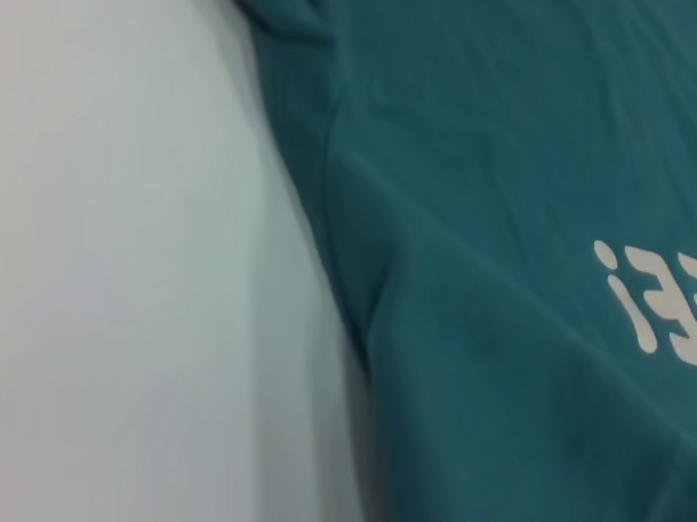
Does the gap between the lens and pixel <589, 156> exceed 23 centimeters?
Yes.
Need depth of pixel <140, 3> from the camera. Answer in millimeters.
268 millimeters.
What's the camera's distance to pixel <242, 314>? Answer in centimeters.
22.6 centimeters.
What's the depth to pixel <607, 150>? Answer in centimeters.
41.1 centimeters.
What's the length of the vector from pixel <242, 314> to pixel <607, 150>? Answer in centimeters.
23.9 centimeters.
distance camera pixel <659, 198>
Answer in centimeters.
41.7 centimeters.
